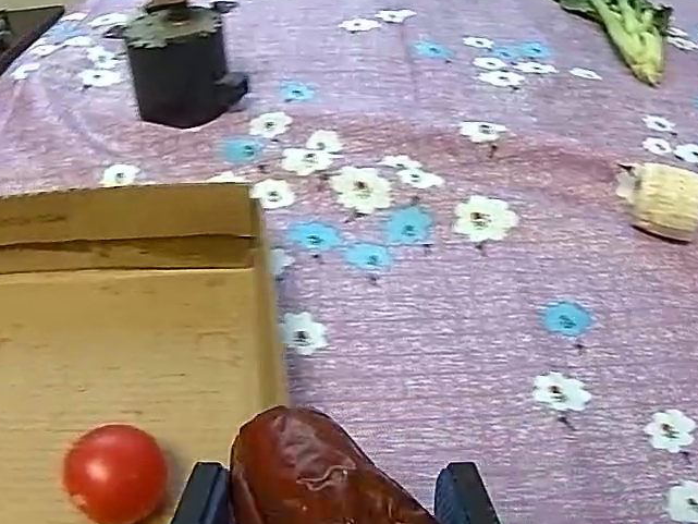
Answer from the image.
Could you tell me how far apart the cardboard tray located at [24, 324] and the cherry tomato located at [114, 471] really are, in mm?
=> 98 millimeters
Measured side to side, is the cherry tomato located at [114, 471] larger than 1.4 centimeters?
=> yes
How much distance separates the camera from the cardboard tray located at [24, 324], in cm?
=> 24.5 centimeters
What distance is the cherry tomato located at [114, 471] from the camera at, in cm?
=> 17.8 centimeters
